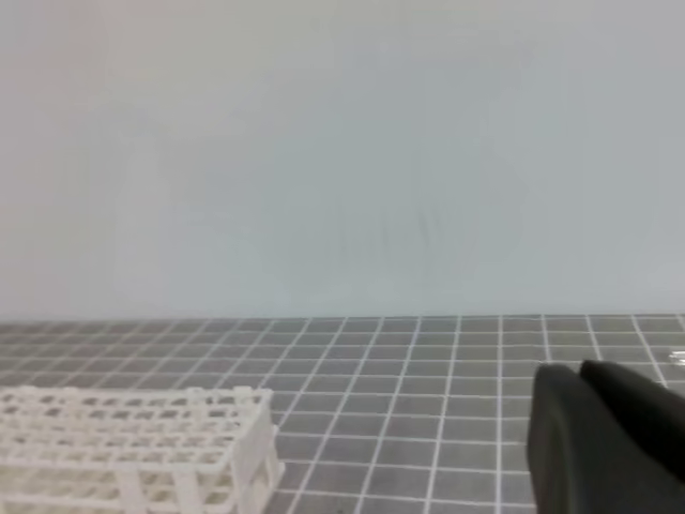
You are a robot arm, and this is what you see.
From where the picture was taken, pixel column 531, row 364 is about 64.1 centimetres away.
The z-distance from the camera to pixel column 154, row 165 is 83.1 centimetres.
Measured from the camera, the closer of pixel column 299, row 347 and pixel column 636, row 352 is pixel column 636, row 352.
